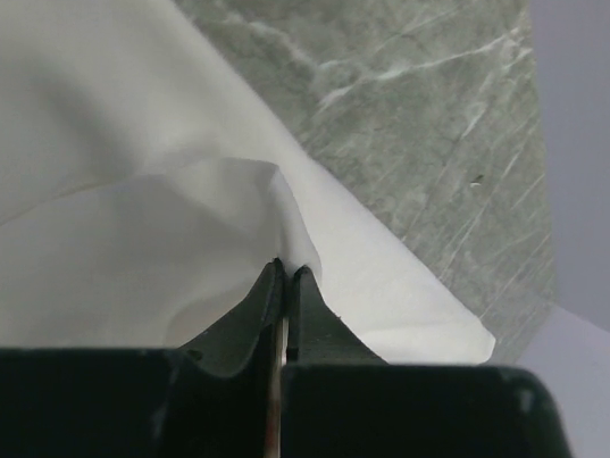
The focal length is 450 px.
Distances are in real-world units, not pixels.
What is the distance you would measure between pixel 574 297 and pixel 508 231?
395mm

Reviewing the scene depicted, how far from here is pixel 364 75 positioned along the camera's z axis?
0.217m

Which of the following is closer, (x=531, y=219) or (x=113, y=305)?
(x=113, y=305)

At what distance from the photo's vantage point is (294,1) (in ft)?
0.567

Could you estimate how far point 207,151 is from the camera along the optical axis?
17.7cm

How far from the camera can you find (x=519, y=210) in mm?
456

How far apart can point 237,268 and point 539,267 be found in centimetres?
54.1

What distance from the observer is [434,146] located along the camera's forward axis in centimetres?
28.9

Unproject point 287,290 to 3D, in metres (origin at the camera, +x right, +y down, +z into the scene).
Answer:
(-0.005, 0.017, 0.121)

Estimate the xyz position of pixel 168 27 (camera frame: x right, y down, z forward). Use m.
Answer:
(-0.045, -0.067, 0.146)

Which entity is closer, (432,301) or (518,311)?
(432,301)

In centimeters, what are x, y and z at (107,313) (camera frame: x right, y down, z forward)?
(-8.0, 3.4, 18.0)

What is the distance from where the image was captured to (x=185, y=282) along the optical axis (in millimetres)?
197

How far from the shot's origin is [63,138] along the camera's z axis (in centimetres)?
14.1

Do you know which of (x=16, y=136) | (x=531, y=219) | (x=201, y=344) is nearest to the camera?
(x=201, y=344)

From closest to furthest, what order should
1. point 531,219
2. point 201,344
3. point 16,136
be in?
point 201,344
point 16,136
point 531,219

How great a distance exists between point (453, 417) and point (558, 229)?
2.001 feet

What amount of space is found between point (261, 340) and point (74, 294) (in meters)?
0.115

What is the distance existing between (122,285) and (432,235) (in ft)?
0.792

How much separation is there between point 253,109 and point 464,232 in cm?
26.2

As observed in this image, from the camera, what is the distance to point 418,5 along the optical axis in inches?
8.65

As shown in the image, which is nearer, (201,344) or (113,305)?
(201,344)

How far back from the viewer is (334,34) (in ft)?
0.634
